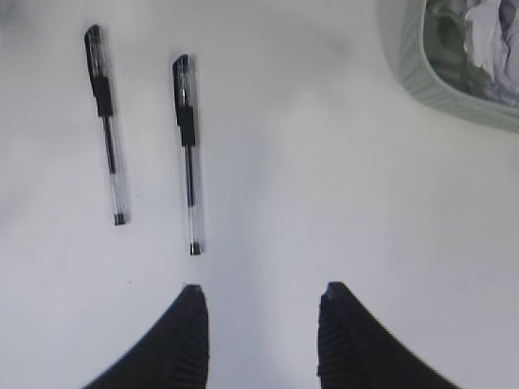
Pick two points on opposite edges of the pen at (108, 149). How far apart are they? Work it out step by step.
Real size ~ 14.7 cm
Opposite edges: (92, 26), (119, 225)
Size in pixels = sqrt((119 - 92)**2 + (225 - 26)**2) = 201 px
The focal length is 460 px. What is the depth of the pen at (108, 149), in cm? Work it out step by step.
Distance = focal length * real size / size in pixels = 460 * 14.7 / 201 = 33.6 cm
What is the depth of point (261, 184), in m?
0.348
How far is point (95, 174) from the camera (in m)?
0.352
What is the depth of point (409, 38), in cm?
28.6
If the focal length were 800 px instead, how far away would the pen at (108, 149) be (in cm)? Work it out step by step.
Distance = focal length * real size / size in pixels = 800 * 14.7 / 201 = 58.5 cm
